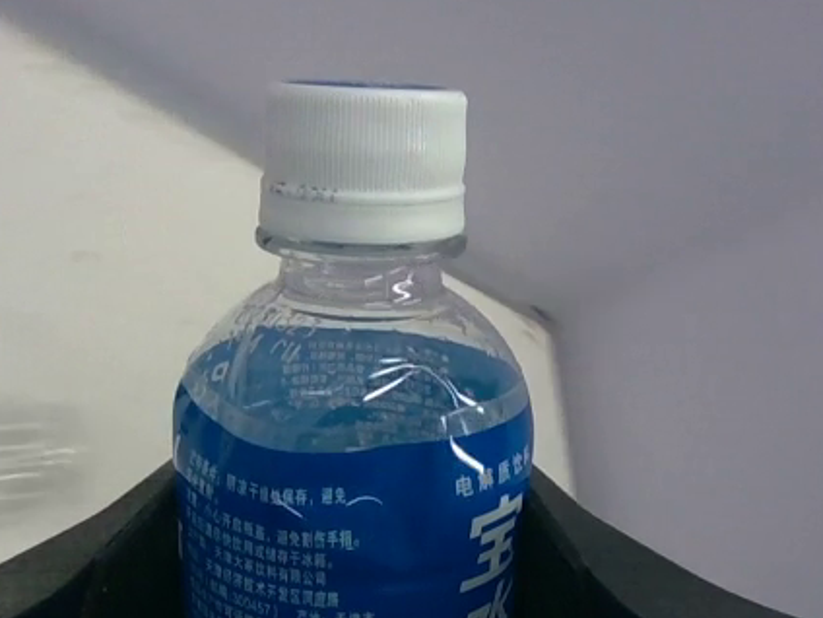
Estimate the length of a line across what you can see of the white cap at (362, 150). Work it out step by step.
Real size ≈ 2.1 cm
Endpoints: (361, 246), (364, 84)
Size in the image = √((364 − 361)² + (246 − 84)²) = 162 px
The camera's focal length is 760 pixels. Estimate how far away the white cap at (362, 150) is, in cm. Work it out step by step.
Distance = focal length × real size / size in the image = 760 × 2.1 / 162 = 9.9 cm
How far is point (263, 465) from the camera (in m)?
0.10
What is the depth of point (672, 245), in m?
0.92
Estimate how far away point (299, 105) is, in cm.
10.2
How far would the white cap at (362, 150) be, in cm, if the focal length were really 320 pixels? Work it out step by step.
Distance = focal length × real size / size in the image = 320 × 2.1 / 162 = 4.1 cm
